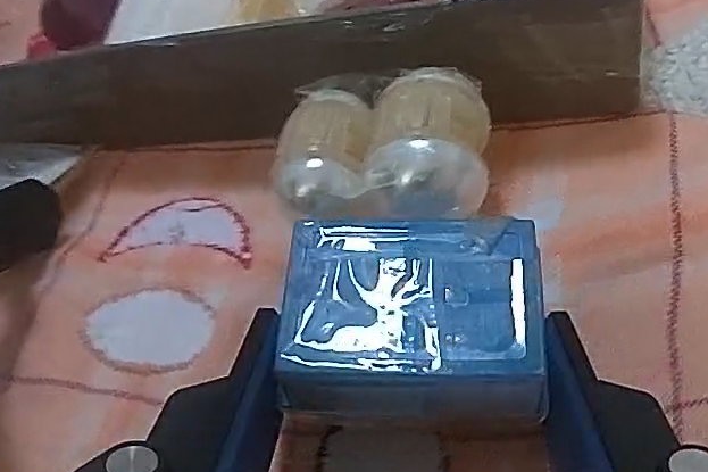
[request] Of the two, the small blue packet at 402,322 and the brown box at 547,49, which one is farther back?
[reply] The brown box sits farther back.
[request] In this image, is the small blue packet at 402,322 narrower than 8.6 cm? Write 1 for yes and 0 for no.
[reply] 1
